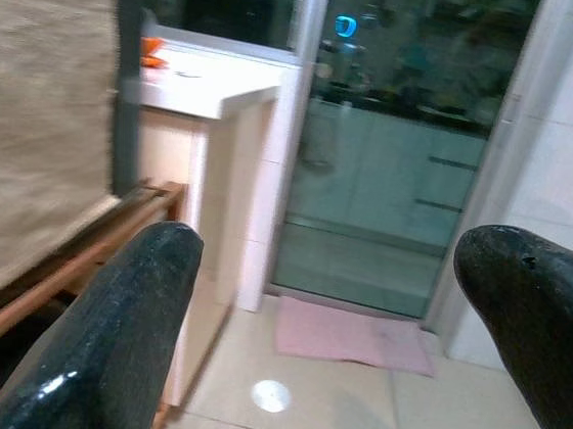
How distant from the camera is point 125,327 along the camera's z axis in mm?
64

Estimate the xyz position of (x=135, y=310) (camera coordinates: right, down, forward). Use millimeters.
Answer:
(-24, 15, 67)

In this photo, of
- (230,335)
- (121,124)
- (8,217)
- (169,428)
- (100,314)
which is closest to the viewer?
(100,314)

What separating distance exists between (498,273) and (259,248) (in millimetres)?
1197

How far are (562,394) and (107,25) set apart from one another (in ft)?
1.595

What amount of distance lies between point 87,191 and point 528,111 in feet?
3.531

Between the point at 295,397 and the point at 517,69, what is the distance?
1045mm

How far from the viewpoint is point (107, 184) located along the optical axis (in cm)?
50.1

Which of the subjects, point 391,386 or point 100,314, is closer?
point 100,314

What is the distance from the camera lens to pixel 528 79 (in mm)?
1070

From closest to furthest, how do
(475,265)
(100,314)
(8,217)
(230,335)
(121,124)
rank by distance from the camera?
(100,314) → (475,265) → (8,217) → (121,124) → (230,335)

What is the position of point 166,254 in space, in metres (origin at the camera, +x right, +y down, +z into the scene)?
(-0.024, 0.008, 0.083)

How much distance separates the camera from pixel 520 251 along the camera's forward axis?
7.9 cm

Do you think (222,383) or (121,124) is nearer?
(121,124)

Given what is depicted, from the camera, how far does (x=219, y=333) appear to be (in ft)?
4.092

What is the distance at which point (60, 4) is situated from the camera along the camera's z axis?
1.190ft

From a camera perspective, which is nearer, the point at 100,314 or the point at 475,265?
the point at 100,314

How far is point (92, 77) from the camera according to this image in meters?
0.426

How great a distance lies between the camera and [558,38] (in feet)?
3.321

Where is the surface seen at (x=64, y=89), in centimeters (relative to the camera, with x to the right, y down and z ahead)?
(-20.6, -11.6, 38.9)

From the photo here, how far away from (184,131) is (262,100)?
32.0 cm

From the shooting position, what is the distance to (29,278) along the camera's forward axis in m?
0.406

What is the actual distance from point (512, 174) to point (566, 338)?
1.199 m
